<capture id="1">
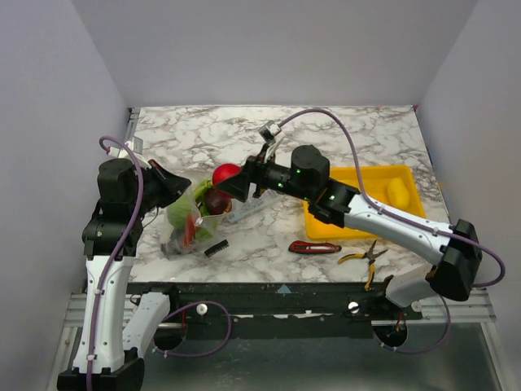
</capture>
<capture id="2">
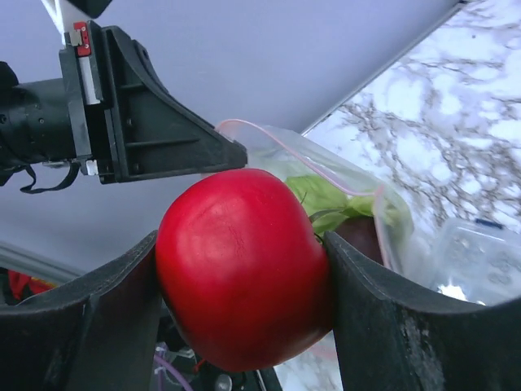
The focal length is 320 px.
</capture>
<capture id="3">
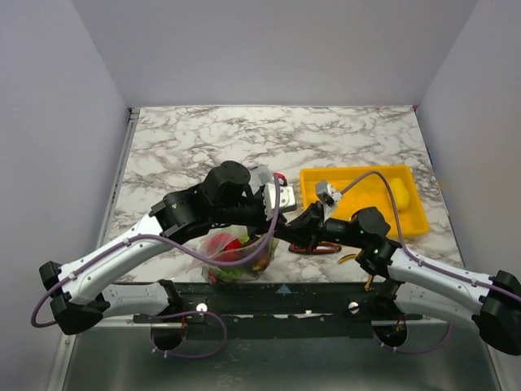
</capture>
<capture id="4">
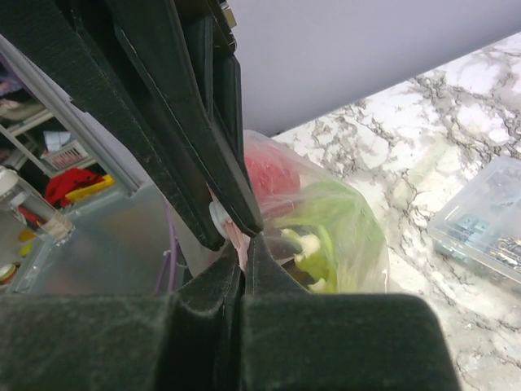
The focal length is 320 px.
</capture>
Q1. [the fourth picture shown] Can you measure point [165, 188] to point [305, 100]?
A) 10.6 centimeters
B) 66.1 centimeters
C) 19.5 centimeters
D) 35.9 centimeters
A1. B)

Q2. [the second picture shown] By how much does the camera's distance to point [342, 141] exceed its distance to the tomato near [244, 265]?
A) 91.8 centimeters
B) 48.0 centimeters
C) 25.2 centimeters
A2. B)

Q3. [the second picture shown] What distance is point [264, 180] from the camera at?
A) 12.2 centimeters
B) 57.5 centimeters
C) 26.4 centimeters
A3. A)

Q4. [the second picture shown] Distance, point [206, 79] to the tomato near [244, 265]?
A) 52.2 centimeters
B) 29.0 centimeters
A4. A)

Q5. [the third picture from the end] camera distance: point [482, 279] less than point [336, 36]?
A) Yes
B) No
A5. A)

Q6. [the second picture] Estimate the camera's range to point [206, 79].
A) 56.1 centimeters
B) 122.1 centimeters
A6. A)

